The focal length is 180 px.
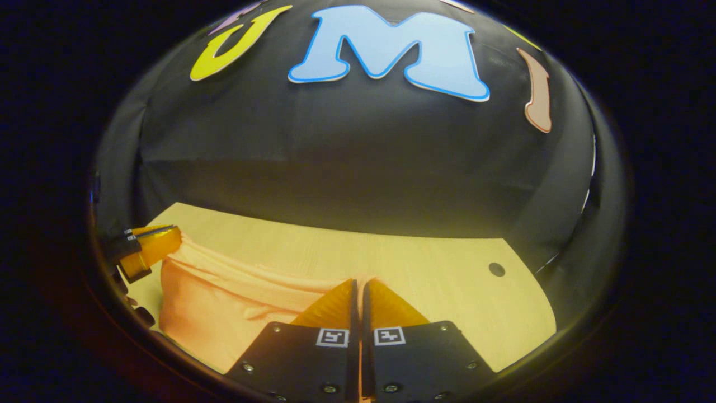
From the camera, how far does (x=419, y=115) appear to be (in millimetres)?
252

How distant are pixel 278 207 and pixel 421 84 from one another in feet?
1.293

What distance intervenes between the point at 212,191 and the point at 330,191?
0.313m

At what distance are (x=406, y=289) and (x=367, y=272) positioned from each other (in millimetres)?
78

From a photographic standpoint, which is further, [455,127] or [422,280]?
[422,280]

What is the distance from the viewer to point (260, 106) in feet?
0.818

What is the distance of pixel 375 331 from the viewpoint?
66mm

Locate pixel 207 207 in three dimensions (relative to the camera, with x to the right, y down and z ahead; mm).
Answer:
(-421, 3, 367)

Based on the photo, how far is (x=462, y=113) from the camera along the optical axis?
9.35 inches

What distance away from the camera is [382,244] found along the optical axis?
38.3 cm

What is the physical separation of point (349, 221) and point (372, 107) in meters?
0.262

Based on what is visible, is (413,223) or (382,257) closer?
(382,257)

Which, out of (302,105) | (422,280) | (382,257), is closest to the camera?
(302,105)

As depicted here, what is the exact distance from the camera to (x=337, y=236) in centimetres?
38.9

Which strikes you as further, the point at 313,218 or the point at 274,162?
the point at 313,218

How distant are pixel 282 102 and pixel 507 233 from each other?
68.9cm

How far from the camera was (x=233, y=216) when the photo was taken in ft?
1.229

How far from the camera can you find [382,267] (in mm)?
320

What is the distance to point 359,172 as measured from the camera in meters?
0.320

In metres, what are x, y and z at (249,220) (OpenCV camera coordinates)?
(-0.267, 0.038, 0.379)

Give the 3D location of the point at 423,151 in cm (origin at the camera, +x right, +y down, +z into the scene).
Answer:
(11.5, -11.0, 29.1)

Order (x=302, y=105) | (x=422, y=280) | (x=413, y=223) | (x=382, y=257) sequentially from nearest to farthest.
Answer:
(x=302, y=105)
(x=422, y=280)
(x=382, y=257)
(x=413, y=223)

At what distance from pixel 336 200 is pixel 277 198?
0.421 feet
